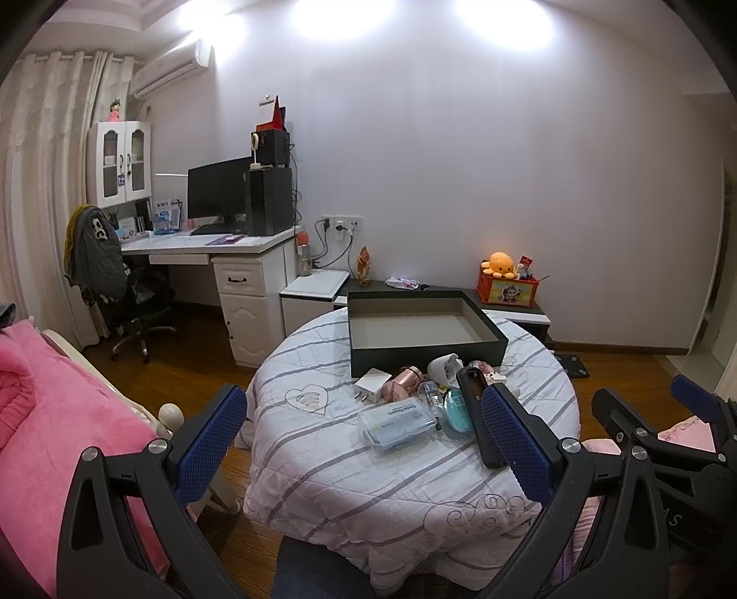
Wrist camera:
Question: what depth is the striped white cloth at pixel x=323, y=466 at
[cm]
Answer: 29.6

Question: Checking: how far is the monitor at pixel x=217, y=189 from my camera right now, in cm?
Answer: 154.5

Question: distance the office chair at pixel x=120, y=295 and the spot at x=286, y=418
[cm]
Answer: 156.6

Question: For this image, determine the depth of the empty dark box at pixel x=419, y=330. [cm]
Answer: 59.7

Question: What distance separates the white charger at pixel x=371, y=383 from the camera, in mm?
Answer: 415

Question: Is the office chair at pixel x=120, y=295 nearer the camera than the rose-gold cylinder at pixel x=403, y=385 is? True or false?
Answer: false

